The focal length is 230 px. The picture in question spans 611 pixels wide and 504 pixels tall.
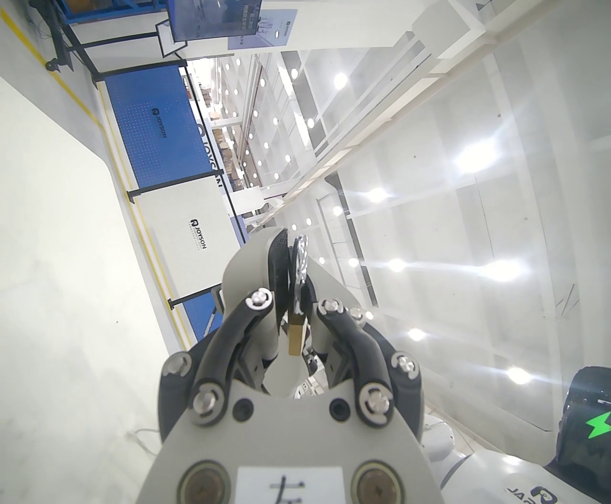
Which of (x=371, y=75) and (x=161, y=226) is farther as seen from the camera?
(x=371, y=75)

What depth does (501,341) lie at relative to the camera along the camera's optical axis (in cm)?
555.7

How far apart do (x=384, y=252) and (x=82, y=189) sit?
334.04 inches

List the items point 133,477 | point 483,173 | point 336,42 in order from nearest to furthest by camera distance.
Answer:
1. point 133,477
2. point 336,42
3. point 483,173

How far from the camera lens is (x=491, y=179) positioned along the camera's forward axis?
15.146 feet

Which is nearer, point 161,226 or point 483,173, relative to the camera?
point 161,226

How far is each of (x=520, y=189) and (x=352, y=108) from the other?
15.692 ft

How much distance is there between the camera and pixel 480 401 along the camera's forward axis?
660.3cm

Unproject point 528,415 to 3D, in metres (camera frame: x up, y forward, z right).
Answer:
(-4.345, 5.364, 6.153)

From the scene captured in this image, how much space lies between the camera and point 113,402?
0.933 ft

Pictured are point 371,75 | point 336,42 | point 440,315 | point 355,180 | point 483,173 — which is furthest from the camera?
point 355,180

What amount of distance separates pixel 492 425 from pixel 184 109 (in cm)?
1094.8

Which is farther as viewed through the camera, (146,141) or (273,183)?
(273,183)

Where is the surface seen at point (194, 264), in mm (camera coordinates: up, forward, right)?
(-155, 2954, -1327)

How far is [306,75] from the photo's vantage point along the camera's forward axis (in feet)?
25.548

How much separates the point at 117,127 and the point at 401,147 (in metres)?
6.486

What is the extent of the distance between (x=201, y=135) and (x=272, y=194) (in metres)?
7.413

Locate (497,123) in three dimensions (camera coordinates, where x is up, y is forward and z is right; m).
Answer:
(2.496, 4.136, 3.905)

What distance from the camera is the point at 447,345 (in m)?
7.088

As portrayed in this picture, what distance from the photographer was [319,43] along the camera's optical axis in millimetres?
3181

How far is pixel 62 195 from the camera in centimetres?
29.9

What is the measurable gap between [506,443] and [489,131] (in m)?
8.800

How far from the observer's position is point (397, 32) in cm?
333.1
